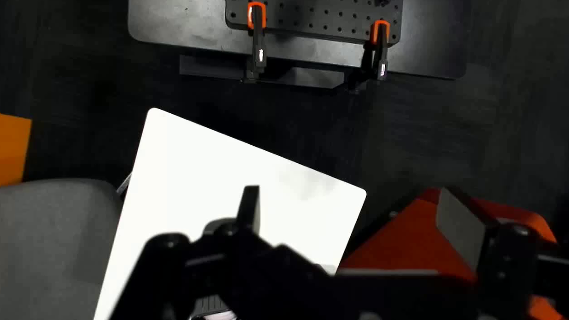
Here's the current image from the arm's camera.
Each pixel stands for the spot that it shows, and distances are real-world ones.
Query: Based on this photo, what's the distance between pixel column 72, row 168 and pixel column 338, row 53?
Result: around 108.7 centimeters
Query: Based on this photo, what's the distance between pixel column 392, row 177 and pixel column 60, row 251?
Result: around 129.0 centimeters
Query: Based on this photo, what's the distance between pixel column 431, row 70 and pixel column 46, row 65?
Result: around 126.6 centimeters
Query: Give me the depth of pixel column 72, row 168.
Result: around 123.1 centimeters
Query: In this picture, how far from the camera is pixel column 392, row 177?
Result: around 154.7 centimeters
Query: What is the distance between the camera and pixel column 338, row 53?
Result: around 65.5 centimeters
